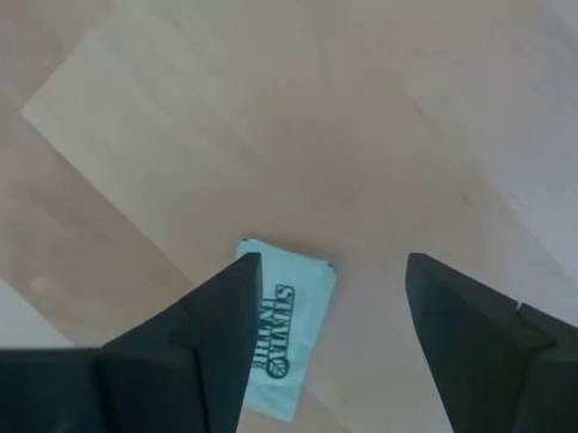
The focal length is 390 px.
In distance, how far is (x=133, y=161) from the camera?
5.01 inches

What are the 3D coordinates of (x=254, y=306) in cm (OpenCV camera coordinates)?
(-0.9, 2.2, 9.8)

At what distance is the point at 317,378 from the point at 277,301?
0.105ft

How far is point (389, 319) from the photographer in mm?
133

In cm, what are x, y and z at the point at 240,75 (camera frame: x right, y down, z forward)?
(-1.5, -4.4, 12.2)

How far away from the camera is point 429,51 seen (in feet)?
0.391

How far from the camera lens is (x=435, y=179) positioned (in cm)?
12.5

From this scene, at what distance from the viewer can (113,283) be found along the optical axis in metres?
0.134

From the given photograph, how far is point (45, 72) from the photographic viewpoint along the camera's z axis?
12.4cm

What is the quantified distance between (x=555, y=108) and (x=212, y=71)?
108 mm

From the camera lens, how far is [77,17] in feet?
0.396

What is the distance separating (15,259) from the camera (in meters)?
0.134

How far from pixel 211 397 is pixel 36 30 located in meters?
0.123

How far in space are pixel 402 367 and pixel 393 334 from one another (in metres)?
0.013
